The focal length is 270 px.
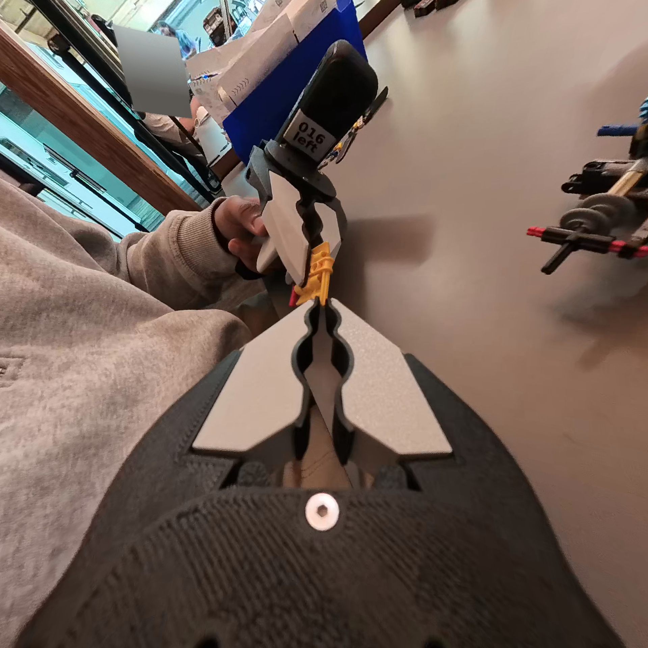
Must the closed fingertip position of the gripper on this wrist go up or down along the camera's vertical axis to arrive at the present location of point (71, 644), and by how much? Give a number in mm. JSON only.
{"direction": "down", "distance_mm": 57}

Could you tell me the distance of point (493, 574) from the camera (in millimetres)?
43

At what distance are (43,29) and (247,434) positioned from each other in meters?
7.445

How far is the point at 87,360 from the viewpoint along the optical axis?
20.6cm

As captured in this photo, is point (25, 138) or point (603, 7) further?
point (25, 138)

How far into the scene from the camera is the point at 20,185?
0.520 m

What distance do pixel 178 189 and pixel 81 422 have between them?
1916 mm

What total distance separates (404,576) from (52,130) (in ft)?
21.107

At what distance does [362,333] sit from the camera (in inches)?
4.08

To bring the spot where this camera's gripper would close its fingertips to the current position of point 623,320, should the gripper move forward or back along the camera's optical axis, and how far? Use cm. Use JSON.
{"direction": "back", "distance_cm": 2.7}

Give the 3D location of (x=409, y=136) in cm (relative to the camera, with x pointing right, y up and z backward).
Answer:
(9.8, 21.3, -30.9)

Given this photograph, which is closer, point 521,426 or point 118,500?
point 118,500

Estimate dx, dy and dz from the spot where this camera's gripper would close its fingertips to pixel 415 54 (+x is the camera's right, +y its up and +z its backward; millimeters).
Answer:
(143, 404, -269)

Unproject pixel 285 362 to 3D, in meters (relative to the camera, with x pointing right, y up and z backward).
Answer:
(-0.013, -0.013, -0.090)

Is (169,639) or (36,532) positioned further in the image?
(36,532)

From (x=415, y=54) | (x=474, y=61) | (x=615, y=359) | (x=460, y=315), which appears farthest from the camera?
(x=415, y=54)

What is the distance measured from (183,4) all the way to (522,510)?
6.364 meters

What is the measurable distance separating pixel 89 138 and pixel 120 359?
1.829 meters

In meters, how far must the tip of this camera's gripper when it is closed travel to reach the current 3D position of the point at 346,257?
0.122

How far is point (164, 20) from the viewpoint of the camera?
3.906m

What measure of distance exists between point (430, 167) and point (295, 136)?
0.130 metres

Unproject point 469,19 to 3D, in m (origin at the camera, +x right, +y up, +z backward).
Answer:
(0.203, 0.424, -0.379)

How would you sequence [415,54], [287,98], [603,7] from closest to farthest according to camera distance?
[603,7] → [415,54] → [287,98]

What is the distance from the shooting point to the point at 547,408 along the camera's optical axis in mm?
125

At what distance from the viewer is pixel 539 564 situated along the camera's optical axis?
0.154 ft

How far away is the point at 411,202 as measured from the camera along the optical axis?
25.0cm

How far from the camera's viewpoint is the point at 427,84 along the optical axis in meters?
0.350
